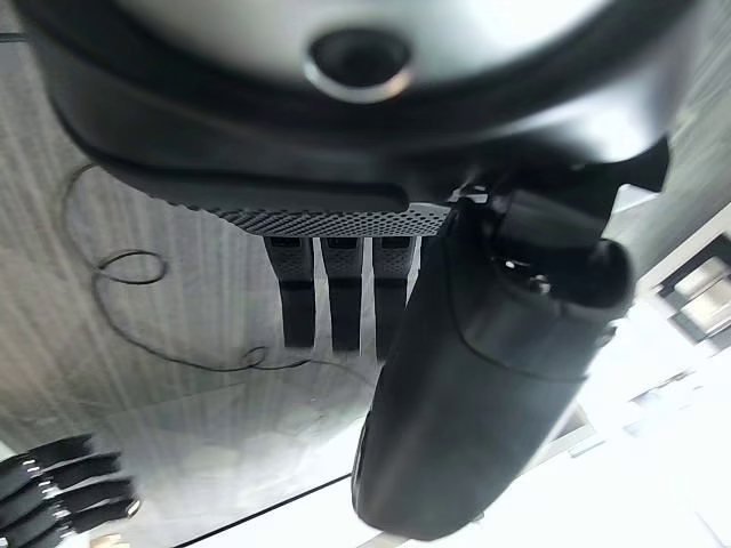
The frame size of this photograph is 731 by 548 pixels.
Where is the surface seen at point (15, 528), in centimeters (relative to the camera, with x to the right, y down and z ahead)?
(-24.3, 16.0, 22.4)

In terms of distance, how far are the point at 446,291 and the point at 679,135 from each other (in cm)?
120.5

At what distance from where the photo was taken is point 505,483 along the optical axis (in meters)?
0.088

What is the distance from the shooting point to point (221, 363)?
38.21 inches

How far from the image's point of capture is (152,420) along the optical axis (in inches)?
40.69

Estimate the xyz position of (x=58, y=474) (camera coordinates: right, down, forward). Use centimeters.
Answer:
(-23.9, 13.9, 25.7)

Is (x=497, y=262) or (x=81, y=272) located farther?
(x=81, y=272)

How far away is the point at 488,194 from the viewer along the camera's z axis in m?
0.068

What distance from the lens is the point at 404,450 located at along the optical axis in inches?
3.55

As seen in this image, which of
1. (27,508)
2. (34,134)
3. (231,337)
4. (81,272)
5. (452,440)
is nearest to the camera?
(452,440)

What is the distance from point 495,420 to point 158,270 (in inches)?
30.70

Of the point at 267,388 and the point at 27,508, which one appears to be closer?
the point at 27,508

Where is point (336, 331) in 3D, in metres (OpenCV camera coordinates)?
(-0.023, 0.023, 0.182)

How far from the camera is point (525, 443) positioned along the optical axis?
0.080 meters

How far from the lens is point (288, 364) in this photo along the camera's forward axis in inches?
42.70

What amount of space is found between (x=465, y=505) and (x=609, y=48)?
0.337ft

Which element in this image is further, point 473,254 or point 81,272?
point 81,272

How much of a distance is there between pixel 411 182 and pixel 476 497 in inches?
3.24

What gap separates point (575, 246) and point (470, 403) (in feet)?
0.130

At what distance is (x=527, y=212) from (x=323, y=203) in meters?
0.038

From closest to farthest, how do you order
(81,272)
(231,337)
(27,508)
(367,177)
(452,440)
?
1. (367,177)
2. (452,440)
3. (27,508)
4. (81,272)
5. (231,337)

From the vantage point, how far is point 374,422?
102 millimetres

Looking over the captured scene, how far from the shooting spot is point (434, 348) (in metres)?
0.077
